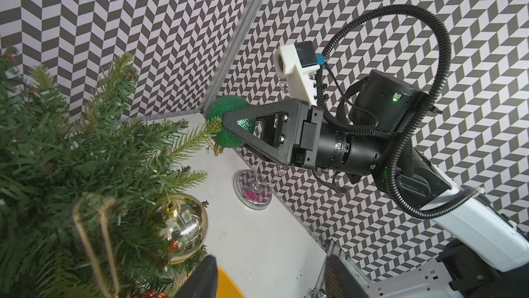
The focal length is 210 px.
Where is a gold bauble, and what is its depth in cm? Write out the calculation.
Pixel: (183, 211)
Edge pixels: (161, 229), (207, 226)
Size in pixels = sqrt((207 - 161)**2 + (229 - 226)**2) = 46 px
True size ~ 3.9 cm
Depth = focal length * true size / size in pixels = 210 * 3.9 / 46 = 17.8 cm
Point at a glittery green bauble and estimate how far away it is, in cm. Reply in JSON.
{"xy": [225, 103], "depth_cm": 23.0}
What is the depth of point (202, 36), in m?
0.624
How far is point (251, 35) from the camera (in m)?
0.731
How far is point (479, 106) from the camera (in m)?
0.516
